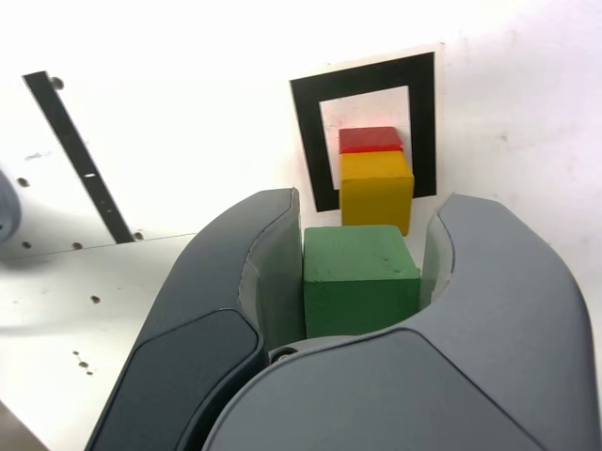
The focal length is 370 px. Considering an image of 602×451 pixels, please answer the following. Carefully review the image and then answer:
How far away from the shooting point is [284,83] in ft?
0.840

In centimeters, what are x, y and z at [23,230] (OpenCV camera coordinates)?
(-25.5, 0.4, 33.8)

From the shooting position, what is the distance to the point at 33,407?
495mm

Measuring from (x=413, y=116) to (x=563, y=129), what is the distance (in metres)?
0.107

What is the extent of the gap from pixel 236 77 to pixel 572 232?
0.968 ft

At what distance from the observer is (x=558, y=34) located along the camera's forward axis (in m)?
0.230

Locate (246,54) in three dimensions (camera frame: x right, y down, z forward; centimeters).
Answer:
(-3.5, -11.6, 24.8)

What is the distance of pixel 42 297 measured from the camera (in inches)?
15.01

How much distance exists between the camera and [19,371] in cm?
45.3

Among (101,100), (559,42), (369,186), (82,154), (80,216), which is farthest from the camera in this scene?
(80,216)

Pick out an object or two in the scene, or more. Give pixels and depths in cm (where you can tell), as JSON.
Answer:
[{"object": "green cube", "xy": [359, 276]}, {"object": "yellow cube", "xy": [377, 187], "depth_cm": 20.6}, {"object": "red cube", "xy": [369, 139], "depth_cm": 24.8}]

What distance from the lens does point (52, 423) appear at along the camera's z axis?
514 millimetres

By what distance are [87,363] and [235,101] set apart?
1.208 feet

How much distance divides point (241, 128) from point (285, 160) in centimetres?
4.1

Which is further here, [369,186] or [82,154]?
[82,154]

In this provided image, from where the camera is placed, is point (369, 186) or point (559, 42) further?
point (559, 42)

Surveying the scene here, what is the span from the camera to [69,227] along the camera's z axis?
0.333 metres

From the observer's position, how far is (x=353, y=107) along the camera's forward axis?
0.858 feet
